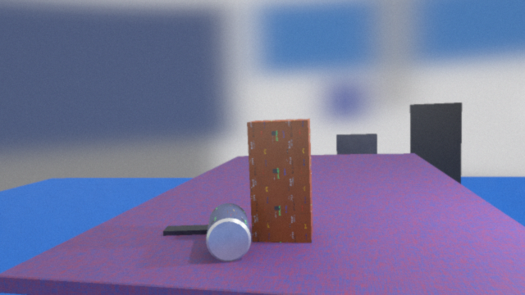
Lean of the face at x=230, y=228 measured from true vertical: 0 deg
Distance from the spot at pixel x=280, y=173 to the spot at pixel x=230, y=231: 14.5 cm
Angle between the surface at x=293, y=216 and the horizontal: 90 deg
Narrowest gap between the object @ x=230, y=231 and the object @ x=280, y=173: 0.6 cm
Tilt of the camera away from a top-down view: 84 deg
